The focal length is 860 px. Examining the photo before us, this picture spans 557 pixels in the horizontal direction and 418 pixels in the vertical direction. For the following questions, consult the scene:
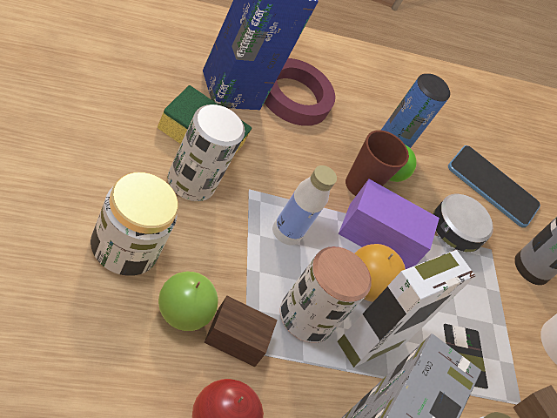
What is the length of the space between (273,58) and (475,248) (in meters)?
0.397

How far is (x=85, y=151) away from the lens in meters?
1.092

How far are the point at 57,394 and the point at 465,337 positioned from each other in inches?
21.50

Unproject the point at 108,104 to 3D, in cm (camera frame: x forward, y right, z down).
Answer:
(115.4, -23.0, -14.1)

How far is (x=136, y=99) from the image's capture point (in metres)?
1.179

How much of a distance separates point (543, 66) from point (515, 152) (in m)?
1.520

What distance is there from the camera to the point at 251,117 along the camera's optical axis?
1.245 m

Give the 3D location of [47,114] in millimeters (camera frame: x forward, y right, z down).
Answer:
(1104, -300, -123)

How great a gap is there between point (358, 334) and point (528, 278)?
1.172 feet

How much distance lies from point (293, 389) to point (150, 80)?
488 millimetres

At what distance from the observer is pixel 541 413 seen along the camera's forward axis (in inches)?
42.24

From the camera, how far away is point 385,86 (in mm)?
1407

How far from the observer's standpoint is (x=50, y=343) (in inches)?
36.17

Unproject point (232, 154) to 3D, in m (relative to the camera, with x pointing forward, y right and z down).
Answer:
(1.053, -0.056, -0.067)

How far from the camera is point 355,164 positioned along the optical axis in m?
1.206

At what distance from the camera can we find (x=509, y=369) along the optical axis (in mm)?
1146

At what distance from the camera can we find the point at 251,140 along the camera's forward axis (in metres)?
1.217
